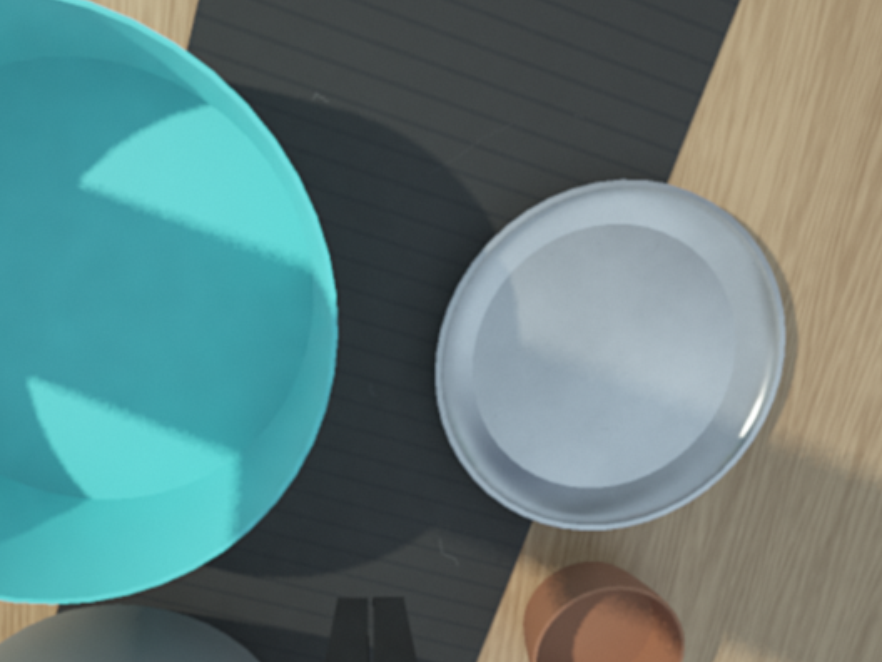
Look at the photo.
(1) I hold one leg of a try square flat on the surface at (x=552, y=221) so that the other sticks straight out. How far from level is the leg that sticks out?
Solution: 69°
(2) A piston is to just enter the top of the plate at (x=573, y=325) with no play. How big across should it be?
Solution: 15.6 centimetres
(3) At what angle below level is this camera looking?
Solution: 75°
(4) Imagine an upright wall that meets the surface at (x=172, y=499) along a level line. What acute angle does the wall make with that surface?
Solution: 6°
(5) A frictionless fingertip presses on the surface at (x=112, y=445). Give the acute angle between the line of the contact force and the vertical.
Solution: 0°
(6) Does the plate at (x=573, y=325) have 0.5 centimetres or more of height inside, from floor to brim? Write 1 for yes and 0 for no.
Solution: 1
